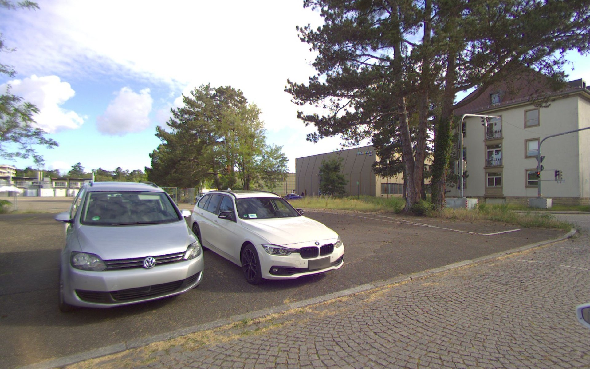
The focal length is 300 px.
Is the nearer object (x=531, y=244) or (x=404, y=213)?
(x=531, y=244)

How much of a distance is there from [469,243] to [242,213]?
662cm

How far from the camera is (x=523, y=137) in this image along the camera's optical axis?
3681 centimetres

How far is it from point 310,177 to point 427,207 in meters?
56.7

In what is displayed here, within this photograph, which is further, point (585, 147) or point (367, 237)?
point (585, 147)

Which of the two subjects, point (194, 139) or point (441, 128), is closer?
point (441, 128)

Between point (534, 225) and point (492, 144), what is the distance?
36.0m

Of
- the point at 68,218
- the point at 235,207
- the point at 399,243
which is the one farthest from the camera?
the point at 399,243

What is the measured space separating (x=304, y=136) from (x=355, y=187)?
1694 inches

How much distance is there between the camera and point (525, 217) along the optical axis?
13.2 metres

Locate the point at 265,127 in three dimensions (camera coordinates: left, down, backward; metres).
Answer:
(5.05, -9.12, -48.27)

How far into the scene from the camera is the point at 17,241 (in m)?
7.46

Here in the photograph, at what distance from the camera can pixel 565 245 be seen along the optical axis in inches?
331

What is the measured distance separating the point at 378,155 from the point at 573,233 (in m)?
39.9

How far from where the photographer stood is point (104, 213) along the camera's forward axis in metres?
5.35

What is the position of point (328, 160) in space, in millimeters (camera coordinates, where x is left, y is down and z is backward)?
(-4792, -3934, -47060)

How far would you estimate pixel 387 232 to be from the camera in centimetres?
1019

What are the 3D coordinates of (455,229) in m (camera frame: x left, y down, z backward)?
(-5.82, 1.51, -11.15)

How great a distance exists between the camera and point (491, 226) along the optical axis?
1177 centimetres

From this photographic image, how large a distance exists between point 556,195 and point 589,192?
209 inches

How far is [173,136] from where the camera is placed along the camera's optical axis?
147 ft

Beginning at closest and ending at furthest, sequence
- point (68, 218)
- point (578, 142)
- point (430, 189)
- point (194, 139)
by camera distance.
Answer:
point (68, 218) < point (430, 189) < point (578, 142) < point (194, 139)

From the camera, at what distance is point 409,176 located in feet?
58.3
